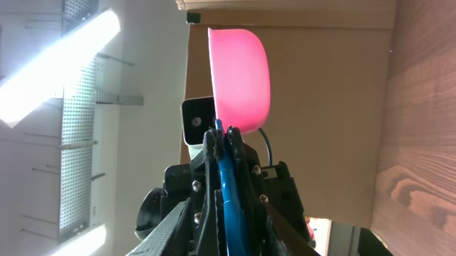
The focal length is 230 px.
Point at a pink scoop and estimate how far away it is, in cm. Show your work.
Position in the image: (239, 70)
Opposite edges: (235, 29), (246, 132)
Size in the image = sqrt((246 - 235)**2 + (132 - 29)**2) = 104 px
Actual size ~ 6.5 cm
Distance from the camera = focal length * actual size / size in the image = 230 * 6.5 / 104 = 14.4 cm
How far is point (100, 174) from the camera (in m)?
2.298
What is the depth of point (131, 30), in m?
2.343
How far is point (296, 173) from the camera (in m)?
0.831
